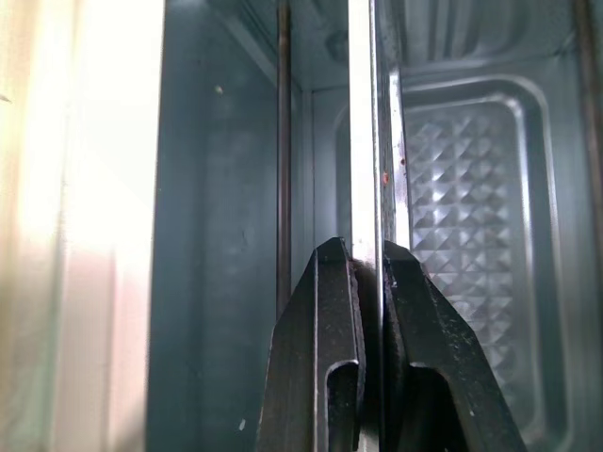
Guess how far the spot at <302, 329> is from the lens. 64 mm
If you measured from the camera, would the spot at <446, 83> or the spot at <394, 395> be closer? the spot at <394, 395>
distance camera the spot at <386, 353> 67 mm
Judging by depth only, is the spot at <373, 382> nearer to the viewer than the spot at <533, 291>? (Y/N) Y
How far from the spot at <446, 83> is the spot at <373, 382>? 236 mm
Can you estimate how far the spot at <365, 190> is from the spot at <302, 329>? 33 mm
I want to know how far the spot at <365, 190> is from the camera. 80 mm
